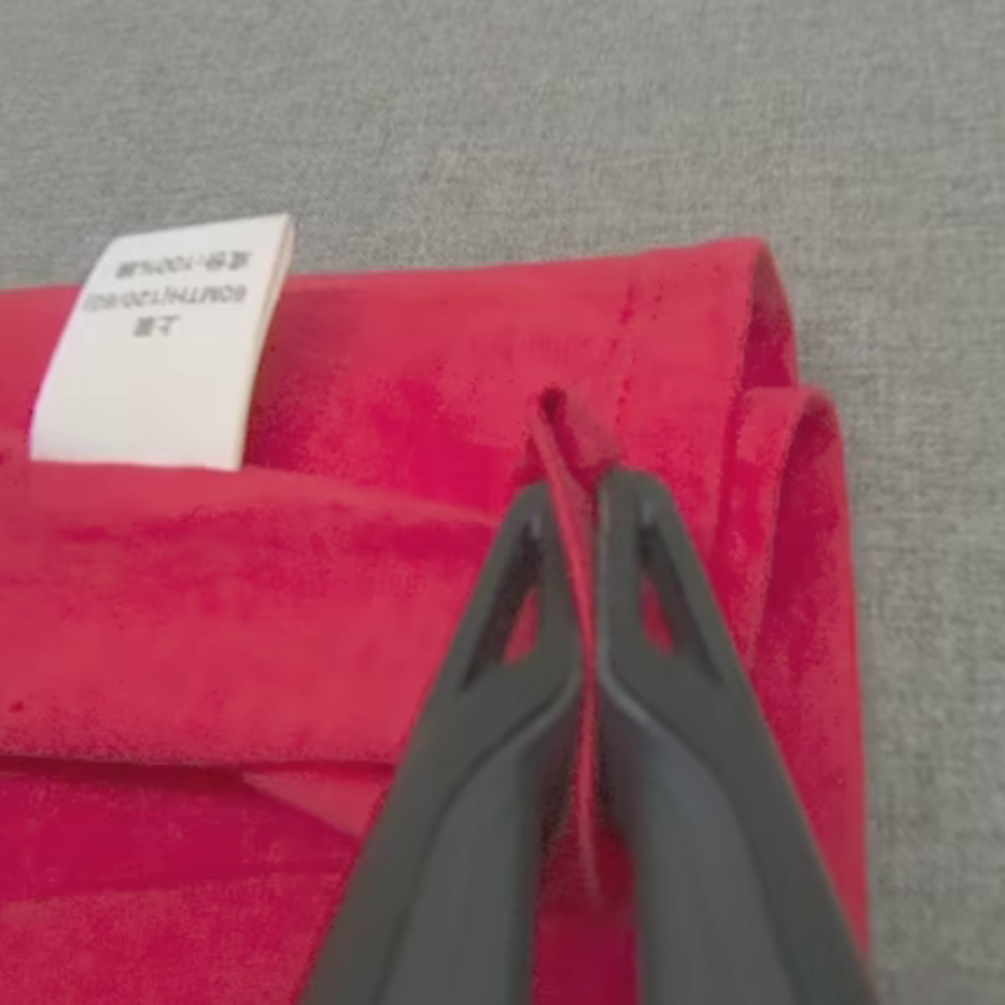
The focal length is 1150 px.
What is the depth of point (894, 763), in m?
0.118
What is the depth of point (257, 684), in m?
0.120
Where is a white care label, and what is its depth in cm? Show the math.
Pixel: (148, 383)
Edge pixels: (131, 463), (187, 227)
Size in pixels = √((187 - 131)² + (463 - 227)²) = 243 px
Real size ≈ 3.0 cm
Depth = focal length × real size / size in pixels = 1150 × 3.0 / 243 = 14.2 cm
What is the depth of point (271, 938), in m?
0.110
